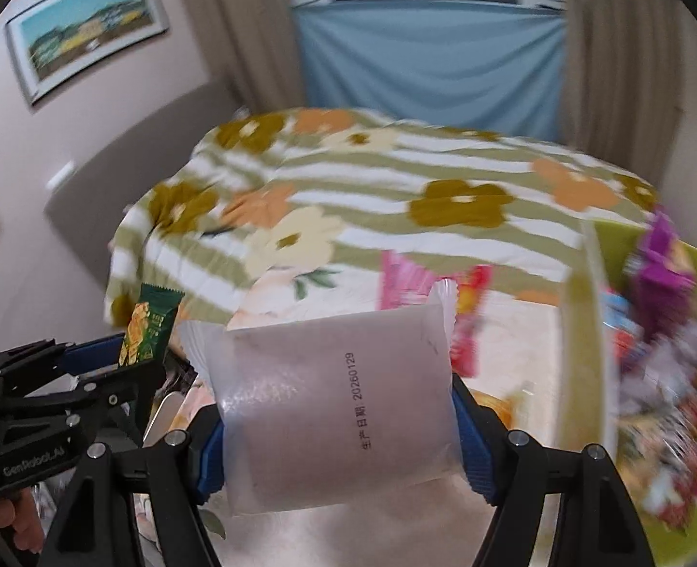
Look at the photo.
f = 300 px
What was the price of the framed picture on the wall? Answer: The photo cannot tell.
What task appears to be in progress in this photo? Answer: Grippers appear to be picking up and sorting packaged items beside a bin.
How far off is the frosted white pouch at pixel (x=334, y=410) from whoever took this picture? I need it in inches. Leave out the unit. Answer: 3.3
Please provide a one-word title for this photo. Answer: Gripping
